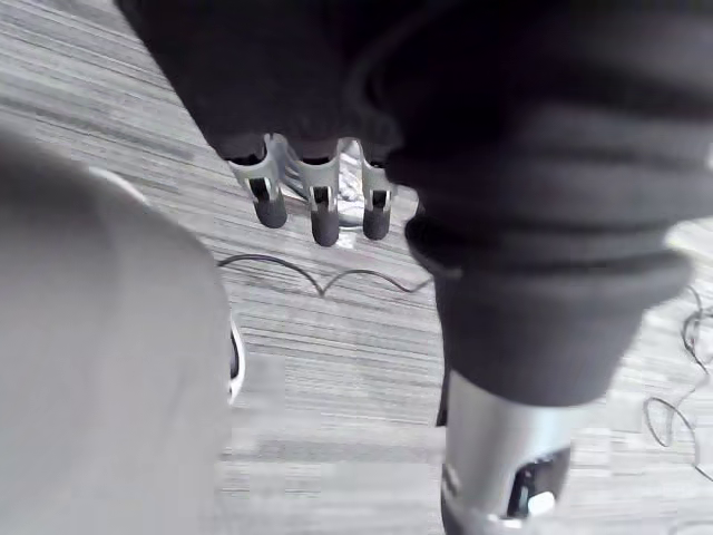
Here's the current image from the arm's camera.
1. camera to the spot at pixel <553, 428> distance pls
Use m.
0.077 m
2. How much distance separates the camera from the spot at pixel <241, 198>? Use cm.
64.1 cm
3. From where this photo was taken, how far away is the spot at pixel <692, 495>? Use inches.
38.3 in
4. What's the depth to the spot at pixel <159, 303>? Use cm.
16.9 cm
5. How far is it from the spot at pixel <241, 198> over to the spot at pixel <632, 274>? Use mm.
663 mm
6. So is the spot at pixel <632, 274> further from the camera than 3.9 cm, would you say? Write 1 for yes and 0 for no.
1
